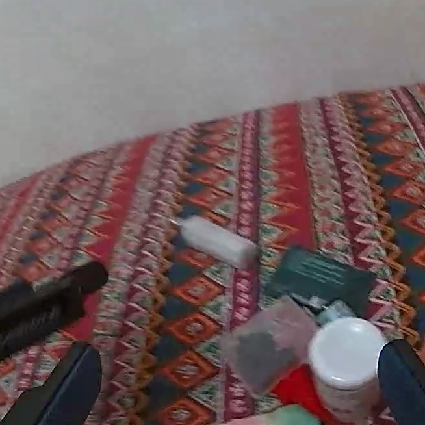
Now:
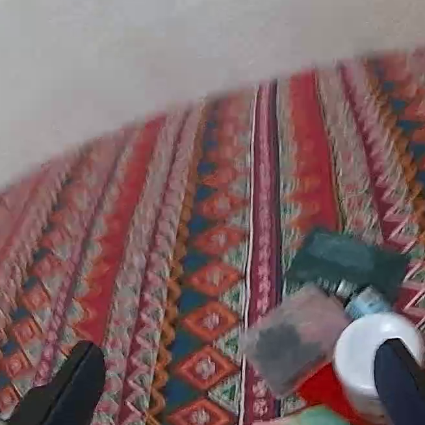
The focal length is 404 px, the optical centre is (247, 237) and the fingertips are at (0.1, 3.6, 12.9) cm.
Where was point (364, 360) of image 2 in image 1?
[338, 357]
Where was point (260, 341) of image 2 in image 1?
[239, 346]
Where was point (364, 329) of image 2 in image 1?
[335, 333]
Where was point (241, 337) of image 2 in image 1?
[221, 342]
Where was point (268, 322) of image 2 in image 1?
[247, 329]
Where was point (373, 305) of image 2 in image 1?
[342, 316]
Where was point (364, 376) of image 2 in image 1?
[334, 378]
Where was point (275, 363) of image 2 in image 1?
[252, 366]
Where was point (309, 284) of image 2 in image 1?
[285, 297]
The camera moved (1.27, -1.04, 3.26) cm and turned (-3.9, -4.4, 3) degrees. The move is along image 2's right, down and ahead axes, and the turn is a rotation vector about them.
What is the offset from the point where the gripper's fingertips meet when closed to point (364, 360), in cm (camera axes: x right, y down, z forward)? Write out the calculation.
Match in image 1: (338, 357)
Lens distortion: large, but it has little effect on this depth
Corrected for the turn = (338, 357) rotated by (3.9, 4.4, -3) degrees = (375, 324)
Shift in y = 324 − 360 = -36 px
Pixels from centre = 324 − 237 = 87 px
Depth = (focal length × move down − pixels from centre × move ahead) / shift = (404 × (-1.04) − 87 × 3.26) / (-36) = (-420.16 − 283.62) / (-36) = -703.78 / (-36) = 19.5 cm
Right of the camera ≈ 6.0 cm
Down from the camera ≈ 6.4 cm
From the fingertips = (right, down, depth) − fingertips = (6.0, 6.4, 19.5) − (0.1, 3.6, 12.9) = (5.9, 2.8, 6.6) cm
Would closing now pinch that exact spot? no
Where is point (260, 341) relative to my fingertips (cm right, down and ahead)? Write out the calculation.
Match in image 1: (239, 346)
Lens distortion: small
Corrected for the turn = (239, 346) rotated by (3.9, 4.4, -3) degrees = (275, 317)
Shift in y = 317 − 341 = -24 px
Pixels from centre = 317 − 237 = 80 px
Depth = (focal length × move down − pixels from centre × move ahead) / shift = (404 × (-1.04) − 80 × 3.26) / (-24) = (-420.16 − 260.8) / (-24) = -680.96 / (-24) = 28.4 cm
Right of the camera ≈ 0.9 cm
Down from the camera ≈ 7.5 cm
From the fingertips = (right, down, depth) − fingertips = (0.9, 7.5, 28.4) − (0.1, 3.6, 12.9) = (0.8, 3.9, 15.5) cm
Would closing now pinch that exact spot? no
